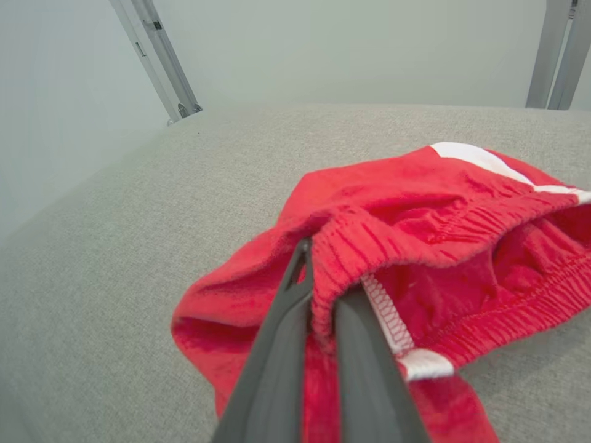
Q1. So how far away from us is the spot at (516, 147) in this picture?
1: 259 millimetres
2: 394 millimetres
3: 111 millimetres
4: 170 millimetres
A1. 1

Q2. Please compute the straight-line distance between the spot at (77, 43) and the spot at (197, 199).
1: 3551 millimetres
2: 698 millimetres
3: 2065 millimetres
4: 1201 millimetres
A2. 2

Q3. I'd like to know the distance between the spot at (426, 209) and the spot at (299, 60).
1: 738 millimetres
2: 1223 millimetres
A3. 1

Q4. When you look at this picture and think about how far things are from the camera, which would you say is nearer, the spot at (299, 60) or the spot at (30, 326)?
1: the spot at (299, 60)
2: the spot at (30, 326)
A4. 2

Q5. Ranking the spot at (426, 209) and the spot at (30, 135) by distance from the camera, which comes out farther?
1: the spot at (426, 209)
2: the spot at (30, 135)
A5. 2

